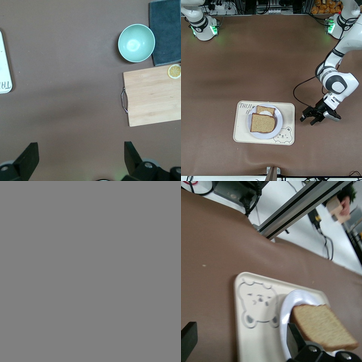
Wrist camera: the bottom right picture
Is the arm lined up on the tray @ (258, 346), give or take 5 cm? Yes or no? No
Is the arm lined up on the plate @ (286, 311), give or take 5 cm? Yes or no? No
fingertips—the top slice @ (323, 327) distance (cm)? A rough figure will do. Approximately 25 cm
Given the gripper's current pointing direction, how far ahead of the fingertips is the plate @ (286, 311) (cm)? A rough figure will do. Approximately 15 cm
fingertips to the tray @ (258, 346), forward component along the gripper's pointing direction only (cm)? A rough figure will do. Approximately 11 cm
